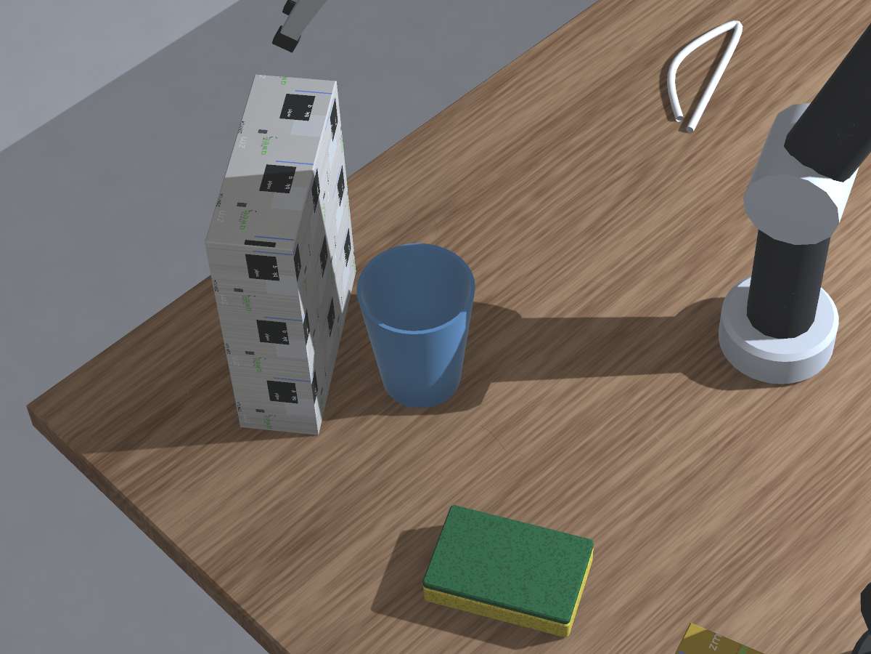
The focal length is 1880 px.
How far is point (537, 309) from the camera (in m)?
1.462
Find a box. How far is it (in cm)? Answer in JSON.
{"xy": [283, 253], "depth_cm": 123.5}
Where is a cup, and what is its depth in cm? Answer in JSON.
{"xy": [417, 304], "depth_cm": 140.8}
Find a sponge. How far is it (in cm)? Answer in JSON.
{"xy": [509, 570], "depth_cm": 128.7}
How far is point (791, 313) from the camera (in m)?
1.369
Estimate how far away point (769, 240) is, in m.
1.322
